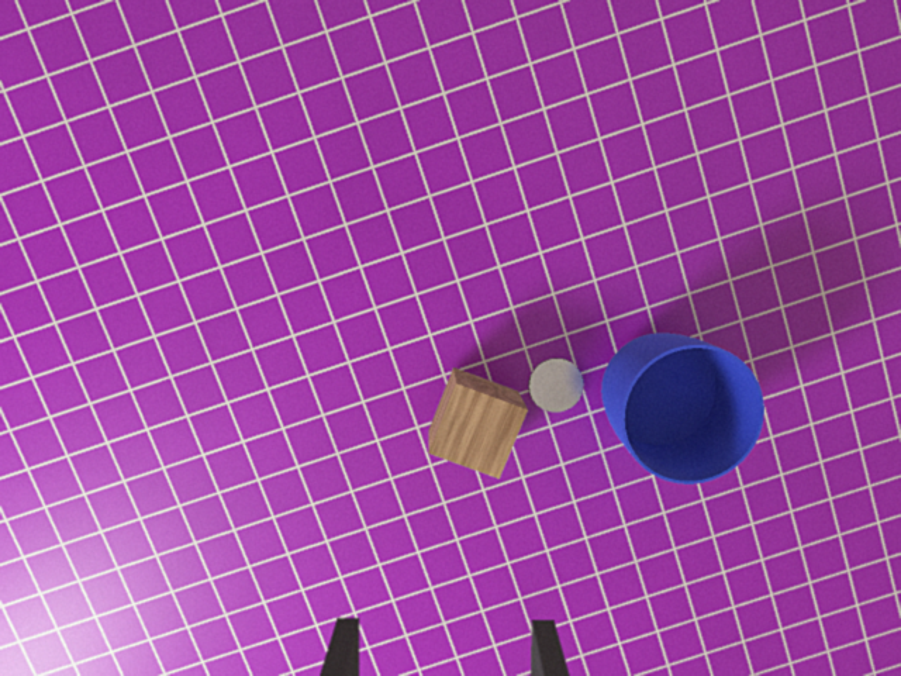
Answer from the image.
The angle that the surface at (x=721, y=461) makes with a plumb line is 1°.
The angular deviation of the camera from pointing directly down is 10°.
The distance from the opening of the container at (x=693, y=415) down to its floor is 3.6 cm.
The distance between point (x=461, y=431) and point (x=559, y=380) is 5.0 cm.
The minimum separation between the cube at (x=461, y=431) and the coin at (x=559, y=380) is 0.4 cm.
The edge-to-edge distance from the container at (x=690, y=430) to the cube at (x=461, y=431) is 3.1 cm.
